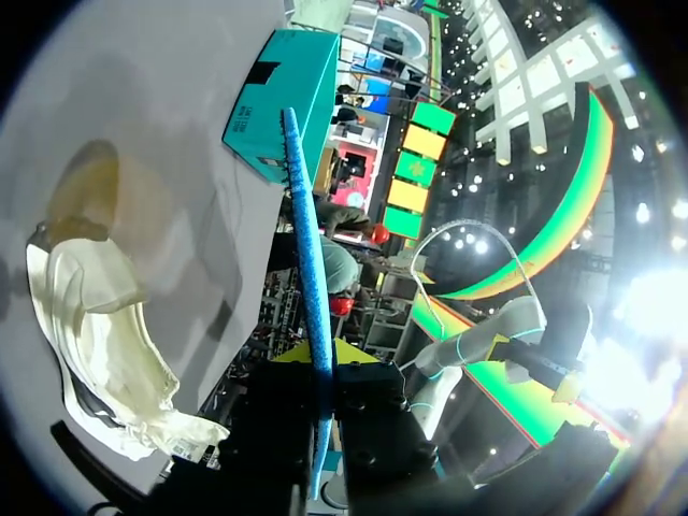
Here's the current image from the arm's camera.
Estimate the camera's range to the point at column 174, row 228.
Approx. 26.6 centimetres.
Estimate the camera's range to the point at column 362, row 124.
Approx. 601.3 centimetres.
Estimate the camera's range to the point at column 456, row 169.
Approx. 607.1 centimetres.
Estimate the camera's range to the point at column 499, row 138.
Approx. 392.7 centimetres.
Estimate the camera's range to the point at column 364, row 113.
Approx. 589.7 centimetres.
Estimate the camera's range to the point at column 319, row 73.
Approx. 30.6 centimetres.
